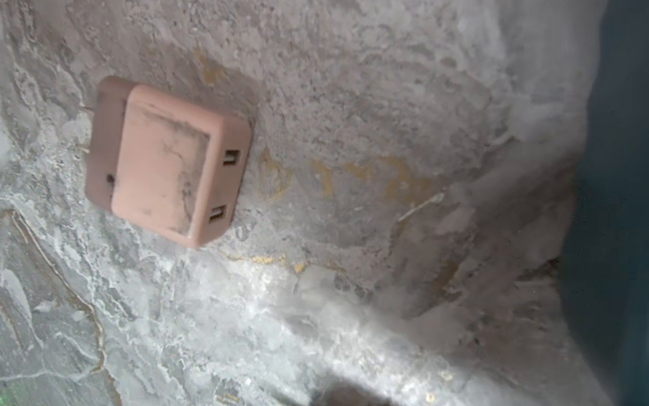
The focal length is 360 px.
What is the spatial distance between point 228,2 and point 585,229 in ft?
0.41

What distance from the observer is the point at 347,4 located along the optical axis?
0.11m

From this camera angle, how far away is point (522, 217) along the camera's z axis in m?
0.11

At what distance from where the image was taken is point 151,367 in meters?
0.15

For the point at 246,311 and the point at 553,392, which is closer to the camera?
the point at 553,392

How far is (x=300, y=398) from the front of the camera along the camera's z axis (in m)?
0.13

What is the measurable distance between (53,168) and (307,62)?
12.2cm

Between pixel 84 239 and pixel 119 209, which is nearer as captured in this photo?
pixel 119 209

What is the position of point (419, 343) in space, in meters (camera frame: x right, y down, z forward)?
(0.031, 0.044, 0.119)

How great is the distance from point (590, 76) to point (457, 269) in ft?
0.19

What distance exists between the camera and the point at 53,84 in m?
0.14

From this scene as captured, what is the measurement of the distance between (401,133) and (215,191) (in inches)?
2.34

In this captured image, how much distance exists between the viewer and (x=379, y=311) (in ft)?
0.40

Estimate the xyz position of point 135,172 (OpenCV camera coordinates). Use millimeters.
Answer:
(-60, -9, 109)

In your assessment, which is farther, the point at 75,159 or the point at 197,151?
the point at 75,159

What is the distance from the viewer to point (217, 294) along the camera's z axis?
136 millimetres

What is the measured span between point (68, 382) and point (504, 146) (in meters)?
0.21

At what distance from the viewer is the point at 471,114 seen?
109 millimetres

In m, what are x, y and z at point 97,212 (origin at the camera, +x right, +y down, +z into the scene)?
(-0.099, 0.004, 0.147)

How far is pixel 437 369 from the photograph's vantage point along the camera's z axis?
11.8cm

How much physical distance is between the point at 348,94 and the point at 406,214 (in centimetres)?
3.9
